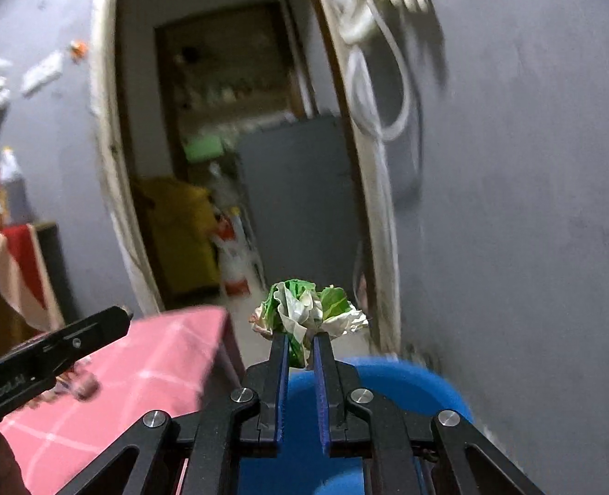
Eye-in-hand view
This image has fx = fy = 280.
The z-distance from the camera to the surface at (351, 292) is 1.23 meters.
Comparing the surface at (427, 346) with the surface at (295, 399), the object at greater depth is the surface at (427, 346).
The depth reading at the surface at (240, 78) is 1.74 meters.
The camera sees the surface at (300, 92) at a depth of 1.75 meters.
